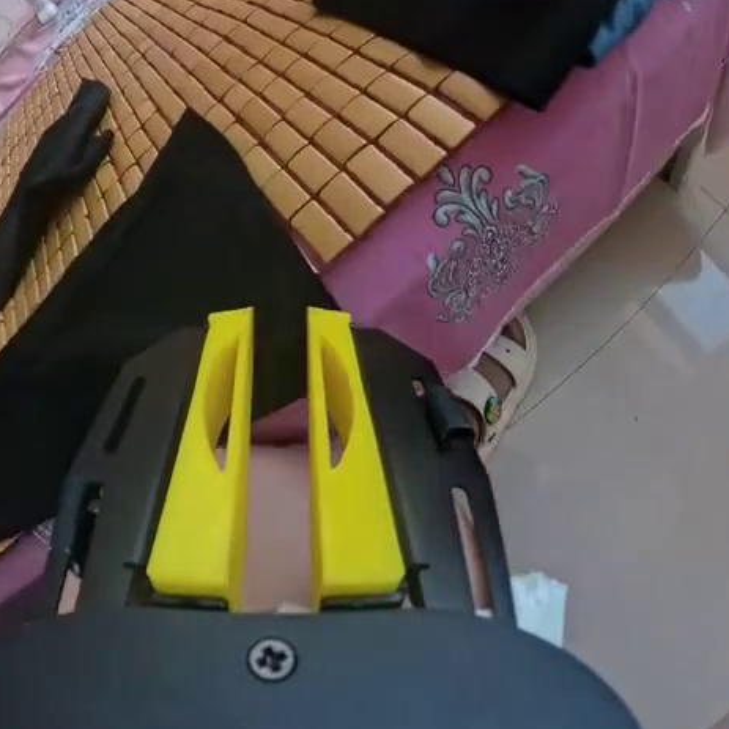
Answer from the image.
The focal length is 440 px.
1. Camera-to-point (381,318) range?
26.2 cm.
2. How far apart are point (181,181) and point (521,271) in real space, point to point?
27.0 cm.
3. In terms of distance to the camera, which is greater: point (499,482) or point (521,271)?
Point (499,482).
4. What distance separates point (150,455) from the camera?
7.2 cm.
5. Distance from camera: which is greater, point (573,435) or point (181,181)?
Point (573,435).
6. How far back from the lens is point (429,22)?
21.4 cm.
